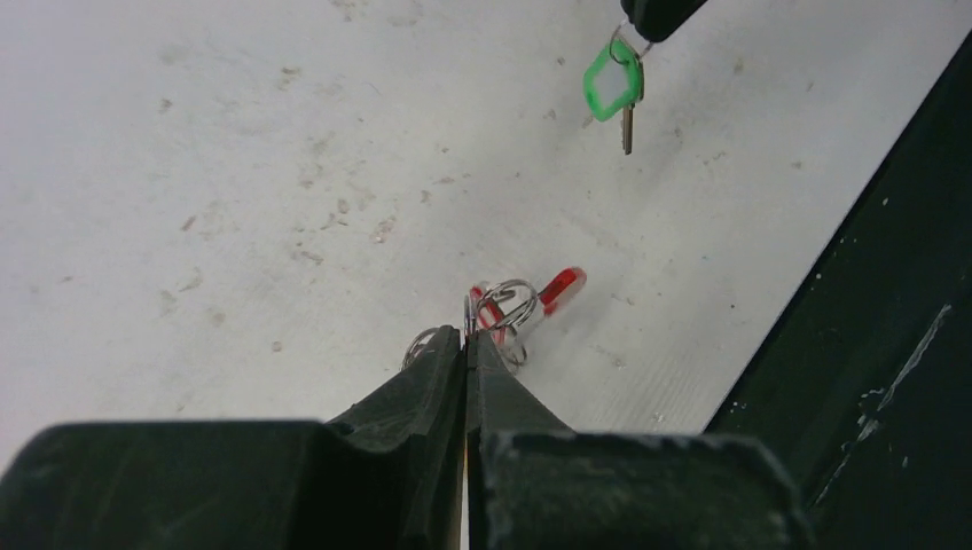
Query: Ignore everything else; how wide is the green-tagged key at pixel <616, 73> in cm?
Result: 2.1
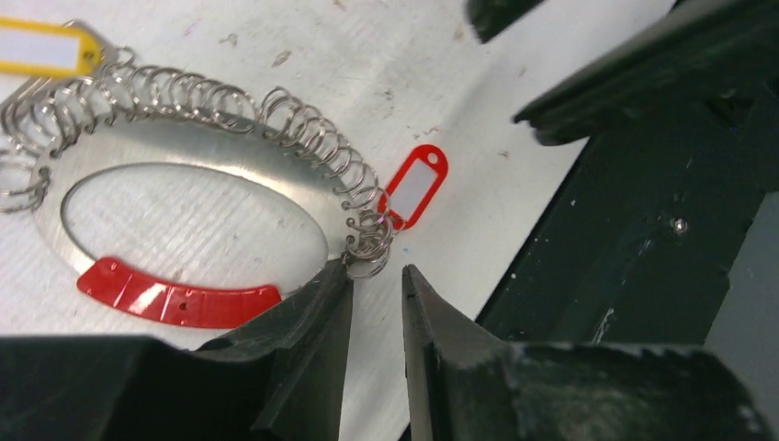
Query: Ignore everything else; how wide is the red tag at pixel <417, 179> in cm?
Result: 2.2
